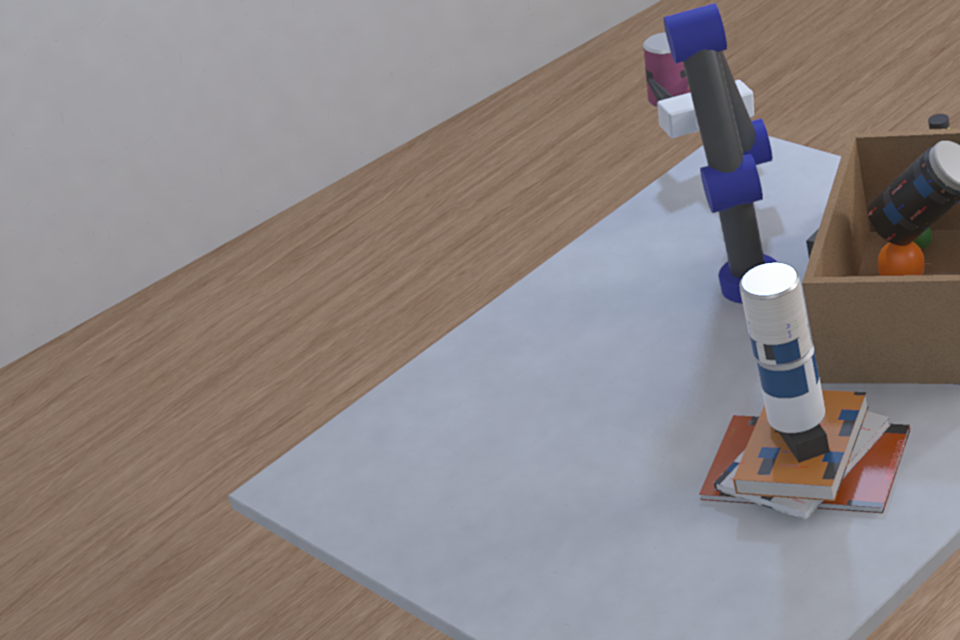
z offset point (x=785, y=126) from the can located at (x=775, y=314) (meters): 2.62
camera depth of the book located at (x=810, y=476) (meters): 2.56
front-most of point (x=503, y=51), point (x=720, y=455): point (x=720, y=455)
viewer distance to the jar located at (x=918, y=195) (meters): 2.79
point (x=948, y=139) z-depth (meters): 2.92
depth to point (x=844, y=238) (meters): 2.88
